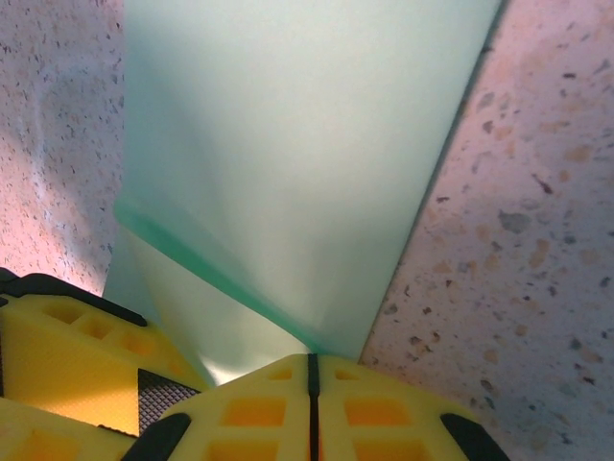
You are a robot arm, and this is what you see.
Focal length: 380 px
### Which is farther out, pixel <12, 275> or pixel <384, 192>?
pixel <12, 275>

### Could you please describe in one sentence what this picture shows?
A folded sheet of pale green paper lies on a speckled, stone-like surface, with yellow and black gripper fingers at the bottom edge closed near its fold.

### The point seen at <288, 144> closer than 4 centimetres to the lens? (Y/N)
N

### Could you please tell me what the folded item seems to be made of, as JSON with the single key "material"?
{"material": "paper"}

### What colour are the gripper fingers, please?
Yellow and black

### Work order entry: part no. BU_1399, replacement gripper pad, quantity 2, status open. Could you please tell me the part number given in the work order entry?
BU_1399

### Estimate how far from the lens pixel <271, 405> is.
~7.0 centimetres

